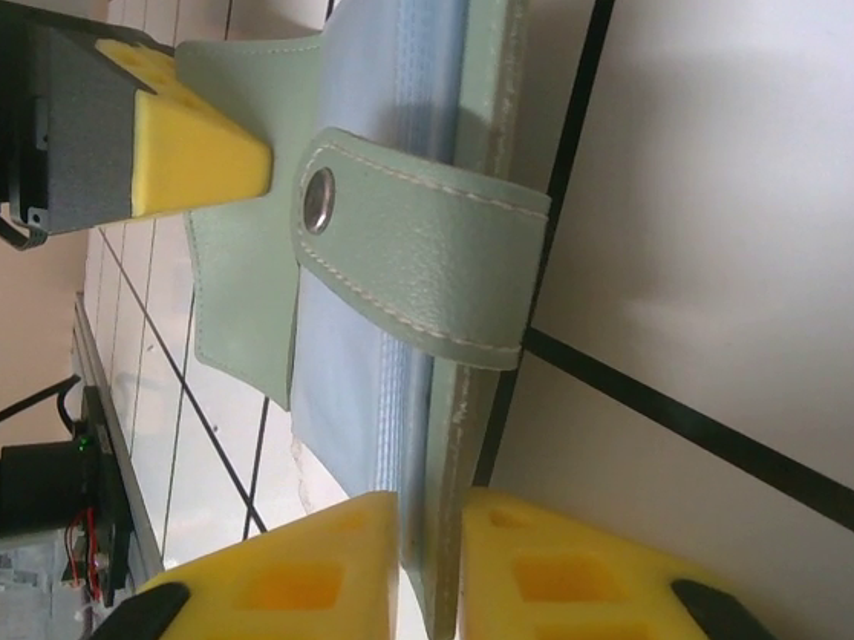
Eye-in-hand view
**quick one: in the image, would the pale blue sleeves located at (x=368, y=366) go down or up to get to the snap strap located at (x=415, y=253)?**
up

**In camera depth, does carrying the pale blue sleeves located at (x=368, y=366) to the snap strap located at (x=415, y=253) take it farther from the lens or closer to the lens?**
closer

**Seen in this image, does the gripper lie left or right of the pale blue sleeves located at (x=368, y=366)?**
right

